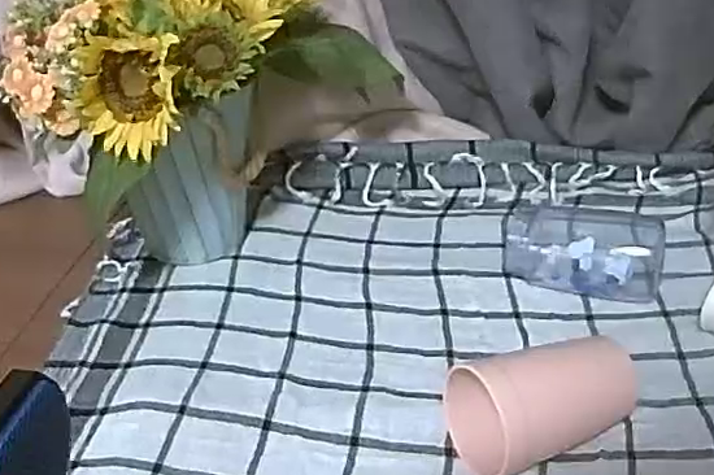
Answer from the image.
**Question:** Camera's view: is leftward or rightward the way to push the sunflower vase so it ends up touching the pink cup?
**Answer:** rightward

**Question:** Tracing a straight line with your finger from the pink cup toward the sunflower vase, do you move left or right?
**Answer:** left

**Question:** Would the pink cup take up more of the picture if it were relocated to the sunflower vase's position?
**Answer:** no

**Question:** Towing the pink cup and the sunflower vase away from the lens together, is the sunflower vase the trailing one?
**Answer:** no

